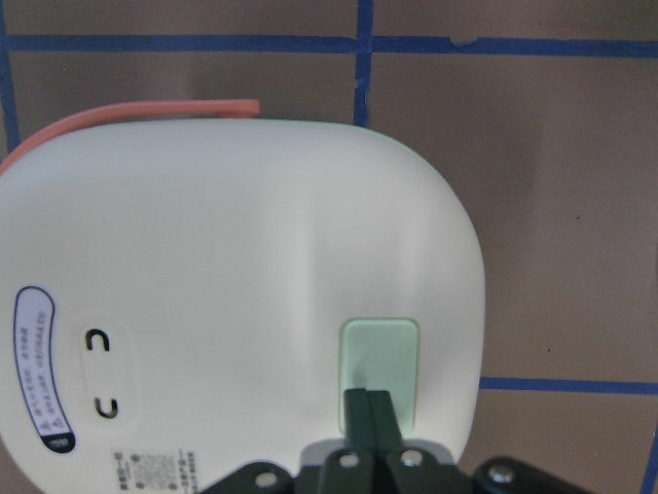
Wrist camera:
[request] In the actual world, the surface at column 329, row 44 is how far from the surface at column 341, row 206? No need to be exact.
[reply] 8 inches
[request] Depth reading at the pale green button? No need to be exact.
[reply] 6 inches
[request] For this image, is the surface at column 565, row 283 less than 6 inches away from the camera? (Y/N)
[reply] N
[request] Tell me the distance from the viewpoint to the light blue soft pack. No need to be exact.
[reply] light blue soft pack not visible
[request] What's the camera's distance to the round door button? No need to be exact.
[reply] not in the image
